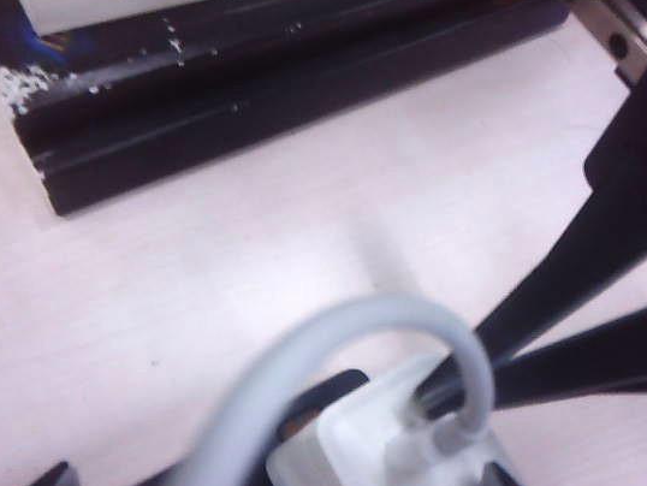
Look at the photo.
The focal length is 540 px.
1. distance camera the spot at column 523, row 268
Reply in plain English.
Seen from the camera, the spot at column 523, row 268 lies at a depth of 25.4 cm.
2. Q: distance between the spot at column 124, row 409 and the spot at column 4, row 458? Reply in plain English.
The 3D distance between the spot at column 124, row 409 and the spot at column 4, row 458 comes to 3.8 cm.
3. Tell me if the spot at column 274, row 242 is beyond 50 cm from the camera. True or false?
false
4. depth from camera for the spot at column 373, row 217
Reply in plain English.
The image puts the spot at column 373, row 217 at a depth of 24.2 cm.
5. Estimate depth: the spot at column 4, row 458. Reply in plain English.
Along the camera's viewing axis, the spot at column 4, row 458 is 17.4 cm out.
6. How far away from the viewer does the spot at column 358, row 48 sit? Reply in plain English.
In this image, the depth of the spot at column 358, row 48 is roughly 23.5 cm.
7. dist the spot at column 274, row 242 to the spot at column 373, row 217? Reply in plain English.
Measured point to point, the spot at column 274, row 242 and the spot at column 373, row 217 are 4.7 cm apart.
